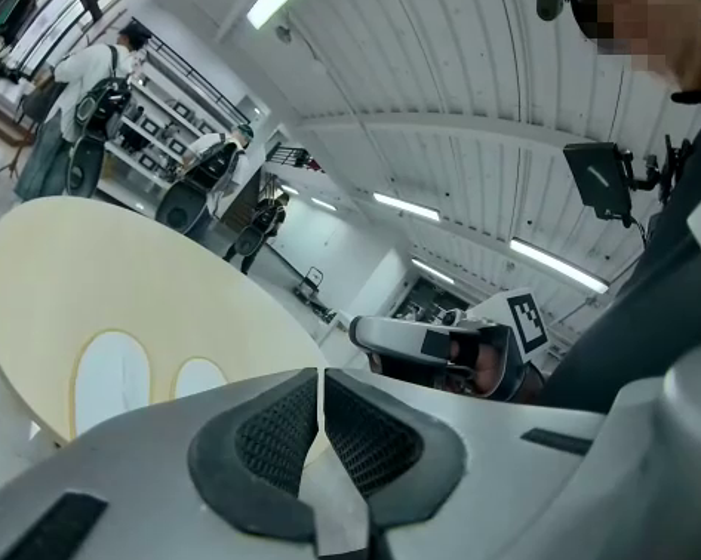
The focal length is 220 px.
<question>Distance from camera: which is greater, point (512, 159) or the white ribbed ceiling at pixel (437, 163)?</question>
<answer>The white ribbed ceiling at pixel (437, 163)</answer>
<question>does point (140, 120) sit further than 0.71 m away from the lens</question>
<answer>Yes</answer>
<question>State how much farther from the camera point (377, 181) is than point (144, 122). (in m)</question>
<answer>2.55 m</answer>
